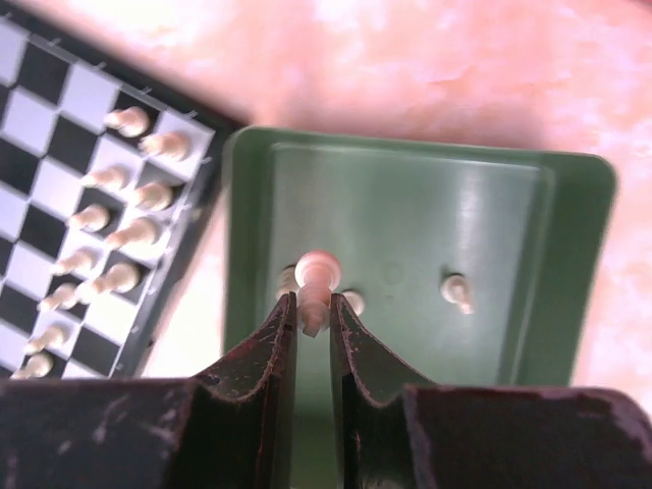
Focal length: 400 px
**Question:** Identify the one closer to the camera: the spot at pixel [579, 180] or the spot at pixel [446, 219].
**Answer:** the spot at pixel [579, 180]

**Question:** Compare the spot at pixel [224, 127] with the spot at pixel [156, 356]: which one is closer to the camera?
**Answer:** the spot at pixel [224, 127]

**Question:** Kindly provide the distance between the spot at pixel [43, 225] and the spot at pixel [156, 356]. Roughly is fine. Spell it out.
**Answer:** twelve centimetres

